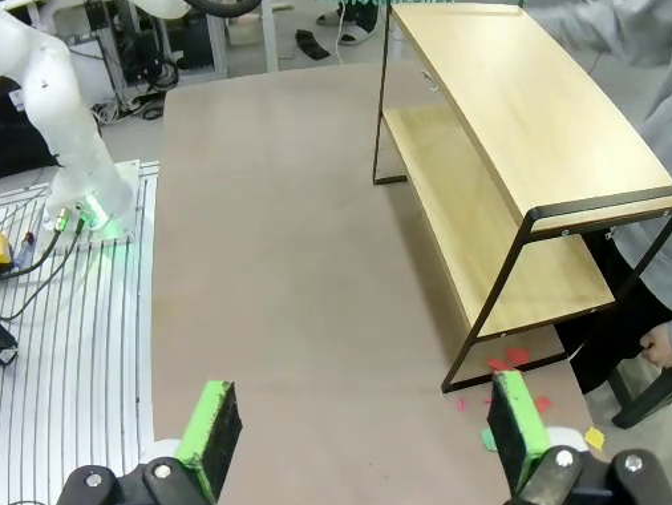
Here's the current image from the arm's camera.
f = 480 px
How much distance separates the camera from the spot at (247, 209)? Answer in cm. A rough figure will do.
I'd estimate 82 cm.

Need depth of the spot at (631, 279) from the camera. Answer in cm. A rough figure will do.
48 cm from the camera.

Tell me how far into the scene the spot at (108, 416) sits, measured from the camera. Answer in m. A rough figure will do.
Around 0.73 m.

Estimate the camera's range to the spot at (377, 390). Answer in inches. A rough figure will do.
It's roughly 25 in from the lens.

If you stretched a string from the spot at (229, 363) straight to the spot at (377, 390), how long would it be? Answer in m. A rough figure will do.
About 0.21 m.

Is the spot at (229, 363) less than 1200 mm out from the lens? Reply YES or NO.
YES

